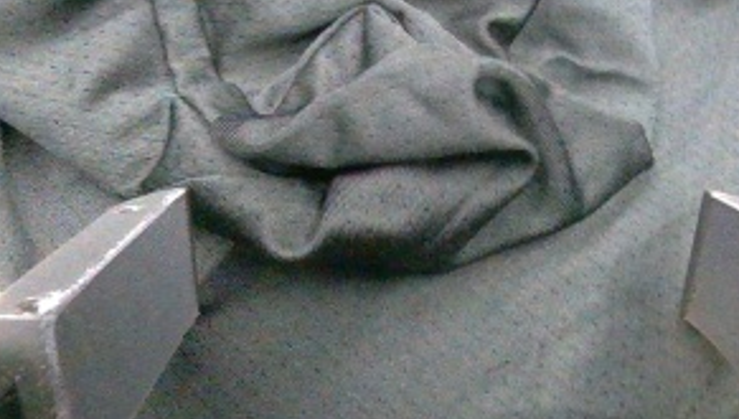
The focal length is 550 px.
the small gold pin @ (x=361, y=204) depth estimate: Small gold pin not visible
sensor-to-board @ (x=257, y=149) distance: Not in view
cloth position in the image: (x=399, y=138)
